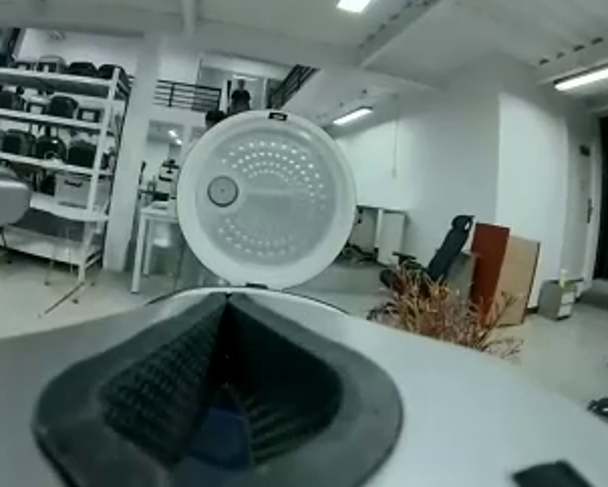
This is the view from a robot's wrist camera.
> How far into the scene is the spot at pixel 498,188, counting from the camera? Use meters.
2.94
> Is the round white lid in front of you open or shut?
The round white lid is open, standing upright.
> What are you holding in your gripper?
Nothing that can be seen.
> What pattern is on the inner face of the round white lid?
Curved rows of small dots.
> Is it the lid located at 264,202 or the spot at pixel 458,89 that's farther from the camera?
spot at pixel 458,89
